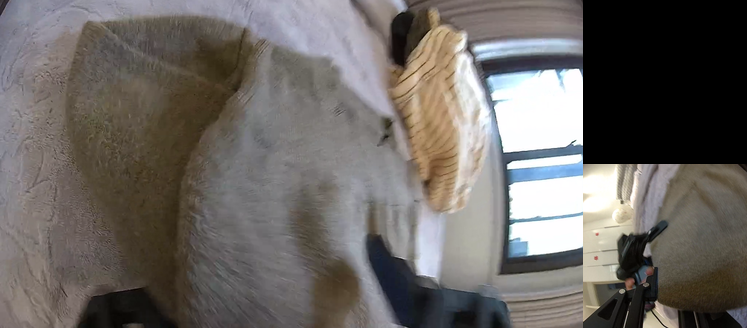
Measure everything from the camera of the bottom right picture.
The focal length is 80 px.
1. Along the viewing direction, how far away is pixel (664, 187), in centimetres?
22 cm
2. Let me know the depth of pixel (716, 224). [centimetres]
9 cm
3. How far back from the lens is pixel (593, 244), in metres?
1.37 m
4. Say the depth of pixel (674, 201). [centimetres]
18 cm
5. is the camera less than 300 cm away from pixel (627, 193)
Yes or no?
yes
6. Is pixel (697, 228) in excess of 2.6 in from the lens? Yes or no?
yes
